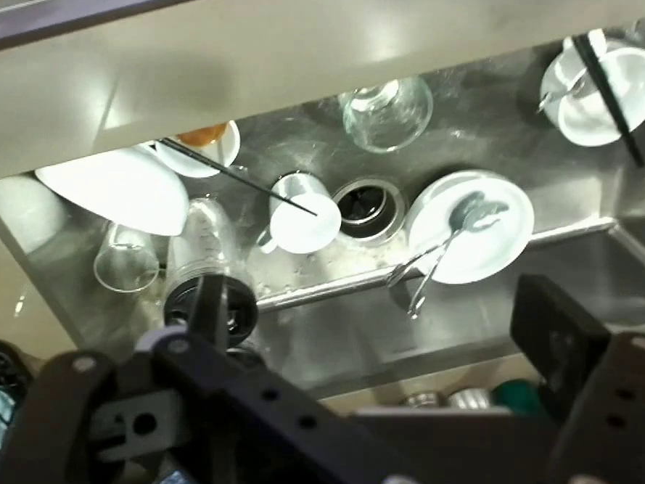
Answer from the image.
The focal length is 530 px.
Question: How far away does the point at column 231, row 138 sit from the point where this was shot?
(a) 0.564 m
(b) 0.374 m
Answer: (a) 0.564 m

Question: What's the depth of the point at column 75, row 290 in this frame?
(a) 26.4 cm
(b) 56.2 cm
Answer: (b) 56.2 cm

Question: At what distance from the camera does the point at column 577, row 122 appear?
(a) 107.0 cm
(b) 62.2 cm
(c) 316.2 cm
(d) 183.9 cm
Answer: (b) 62.2 cm

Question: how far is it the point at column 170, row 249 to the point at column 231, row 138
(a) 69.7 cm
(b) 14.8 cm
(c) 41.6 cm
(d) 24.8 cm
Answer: (b) 14.8 cm

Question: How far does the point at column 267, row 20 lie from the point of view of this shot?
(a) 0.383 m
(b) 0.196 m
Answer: (a) 0.383 m

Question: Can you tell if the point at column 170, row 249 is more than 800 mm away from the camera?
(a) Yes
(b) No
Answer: (b) No

